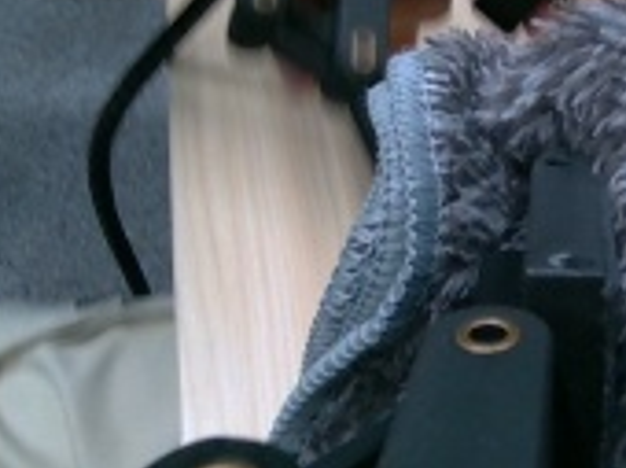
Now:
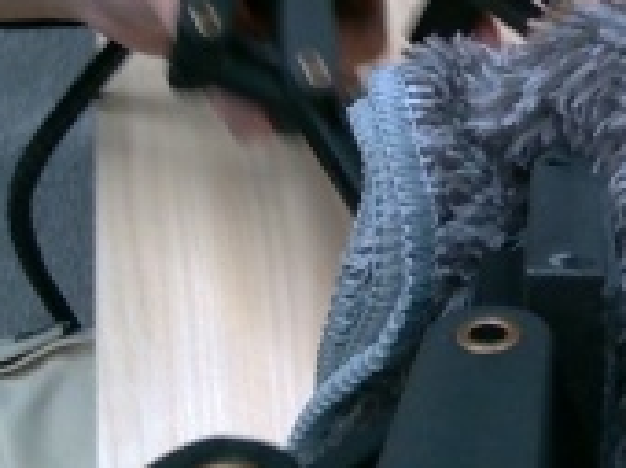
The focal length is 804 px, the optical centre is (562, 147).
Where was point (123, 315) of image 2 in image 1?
[199, 292]
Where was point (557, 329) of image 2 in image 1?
on the gripper
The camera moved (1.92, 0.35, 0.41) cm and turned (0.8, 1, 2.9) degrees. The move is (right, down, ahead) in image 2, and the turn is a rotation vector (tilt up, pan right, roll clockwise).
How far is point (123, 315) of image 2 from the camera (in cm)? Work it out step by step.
Match in image 1: (199, 292)
Lens distortion: small
Without the rotation = (199, 292) rotated by (-0.8, -1, -2.9) degrees = (189, 324)
Shift in x = 189 − 123 = 66 px
Pixels from centre = 189 − 562 = -373 px
Depth = (focal length × move right − pixels from centre × move ahead) / shift = (804 × 1.92 − (-373) × 0.41) / 66 = (1543.68 − (-152.93)) / 66 = 1696.61 / 66 = 25.7 cm
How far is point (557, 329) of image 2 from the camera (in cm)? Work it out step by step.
Match in image 1: it moves with the camera, so can't triangulate
Depth by eye ≈ 7.4 cm
